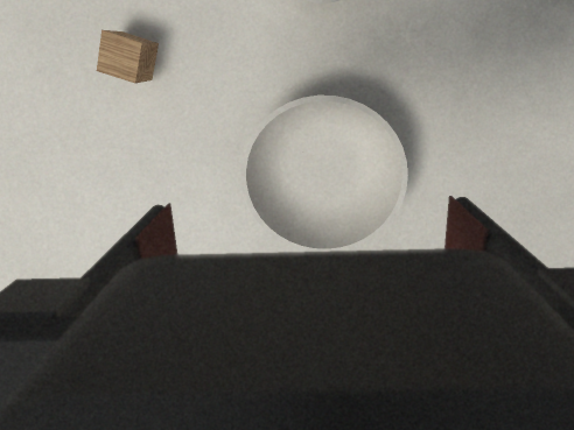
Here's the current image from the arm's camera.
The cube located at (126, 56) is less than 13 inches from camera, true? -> yep
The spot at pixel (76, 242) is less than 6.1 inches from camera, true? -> nope
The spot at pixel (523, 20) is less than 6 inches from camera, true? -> nope
